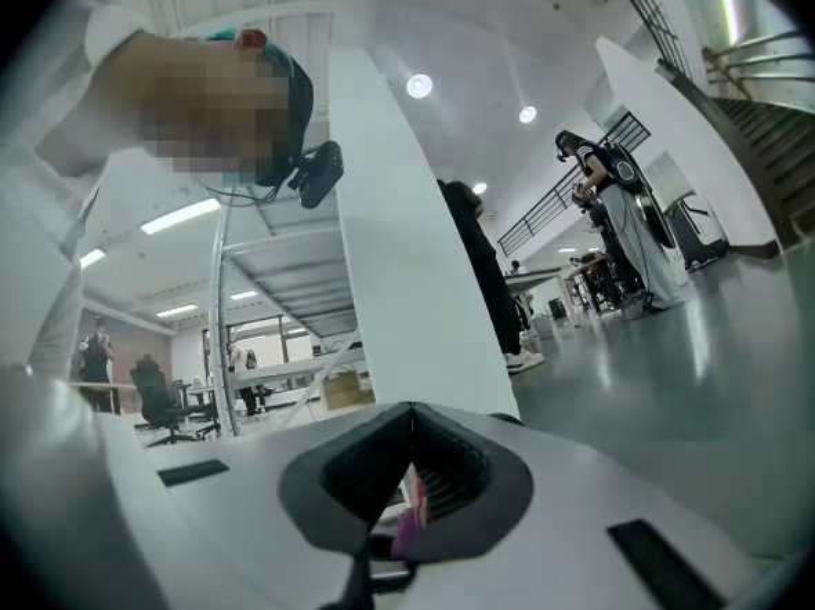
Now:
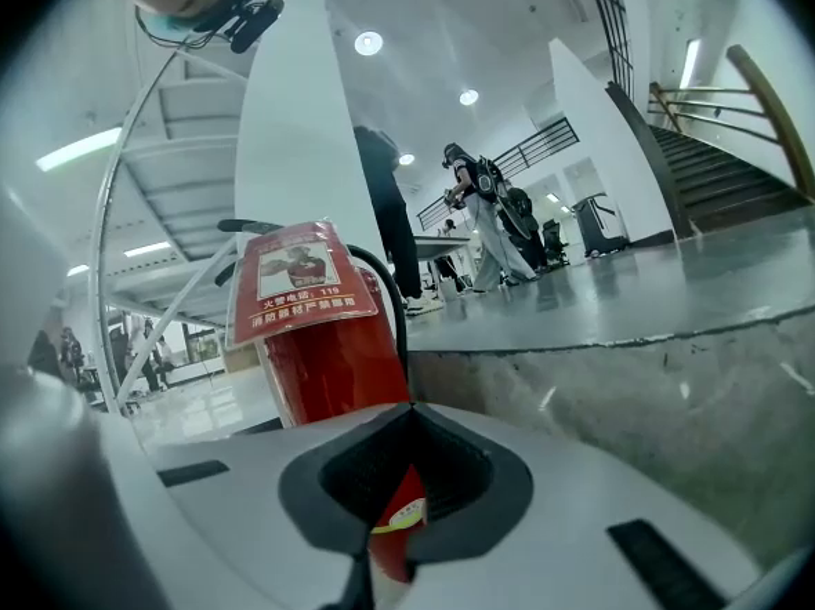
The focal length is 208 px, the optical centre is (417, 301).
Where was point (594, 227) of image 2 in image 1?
[689, 233]
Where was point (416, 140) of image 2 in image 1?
[485, 168]
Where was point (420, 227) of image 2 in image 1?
[504, 256]
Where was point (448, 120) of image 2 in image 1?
[512, 142]
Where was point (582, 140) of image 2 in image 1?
[653, 132]
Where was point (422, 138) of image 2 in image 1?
[490, 166]
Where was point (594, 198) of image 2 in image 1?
[683, 199]
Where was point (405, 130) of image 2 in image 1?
[473, 163]
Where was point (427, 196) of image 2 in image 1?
[506, 219]
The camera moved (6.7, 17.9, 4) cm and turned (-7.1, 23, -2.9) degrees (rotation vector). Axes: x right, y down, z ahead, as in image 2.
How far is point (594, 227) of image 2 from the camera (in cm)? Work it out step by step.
Same point in image 1: (689, 233)
Lens distortion: too large to triangulate
Estimated depth ~ 266.2 cm
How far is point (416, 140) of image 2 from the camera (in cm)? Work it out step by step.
Same point in image 1: (485, 168)
Lens distortion: too large to triangulate
Estimated depth ~ 534.0 cm
